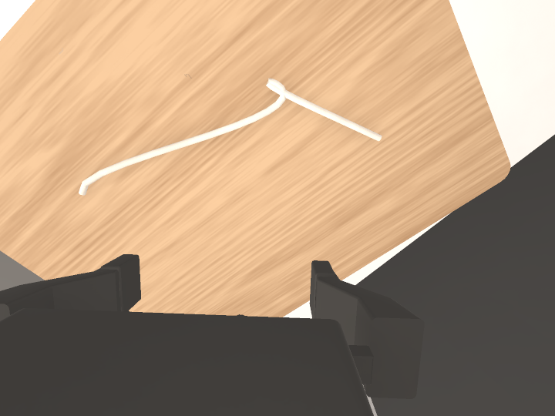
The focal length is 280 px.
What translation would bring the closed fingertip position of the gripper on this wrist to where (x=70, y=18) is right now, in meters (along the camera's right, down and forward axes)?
(-0.113, -0.166, 0.046)

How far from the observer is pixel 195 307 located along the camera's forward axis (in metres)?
0.305

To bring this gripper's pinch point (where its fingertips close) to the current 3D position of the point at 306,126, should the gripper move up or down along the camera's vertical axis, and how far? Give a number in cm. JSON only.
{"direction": "up", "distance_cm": 10.5}

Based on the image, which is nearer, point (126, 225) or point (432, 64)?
point (432, 64)

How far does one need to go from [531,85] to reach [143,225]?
1.167 ft

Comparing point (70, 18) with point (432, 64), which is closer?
point (70, 18)

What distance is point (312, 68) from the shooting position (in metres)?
0.215

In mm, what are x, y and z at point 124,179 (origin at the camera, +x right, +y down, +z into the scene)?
(-131, -24, 240)

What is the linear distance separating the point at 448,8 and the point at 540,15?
0.075 meters

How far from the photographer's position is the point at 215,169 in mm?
243

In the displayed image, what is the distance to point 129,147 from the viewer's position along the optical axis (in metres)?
0.229

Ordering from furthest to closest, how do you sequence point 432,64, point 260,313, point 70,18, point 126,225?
1. point 260,313
2. point 126,225
3. point 432,64
4. point 70,18

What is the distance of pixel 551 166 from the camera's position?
0.564 metres

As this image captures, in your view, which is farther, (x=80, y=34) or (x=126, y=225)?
(x=126, y=225)

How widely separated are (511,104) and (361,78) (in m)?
0.135

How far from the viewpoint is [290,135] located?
0.773 ft

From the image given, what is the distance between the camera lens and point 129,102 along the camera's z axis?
0.216m

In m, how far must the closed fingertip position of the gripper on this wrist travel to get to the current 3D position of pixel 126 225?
0.160

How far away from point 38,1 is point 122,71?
0.199ft

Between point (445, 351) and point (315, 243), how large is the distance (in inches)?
15.24

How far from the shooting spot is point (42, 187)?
0.238 metres

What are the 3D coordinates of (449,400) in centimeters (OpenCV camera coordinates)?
(26.8, 29.9, 43.8)

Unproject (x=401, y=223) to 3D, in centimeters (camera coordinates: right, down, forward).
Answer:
(12.4, 1.6, 28.1)

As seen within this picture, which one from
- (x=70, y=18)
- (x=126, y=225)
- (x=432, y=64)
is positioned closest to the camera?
(x=70, y=18)

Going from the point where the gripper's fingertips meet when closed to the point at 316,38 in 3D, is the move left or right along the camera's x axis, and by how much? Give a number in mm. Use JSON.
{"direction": "right", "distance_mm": 56}

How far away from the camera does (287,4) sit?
0.647 ft

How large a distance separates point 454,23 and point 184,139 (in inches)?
8.84
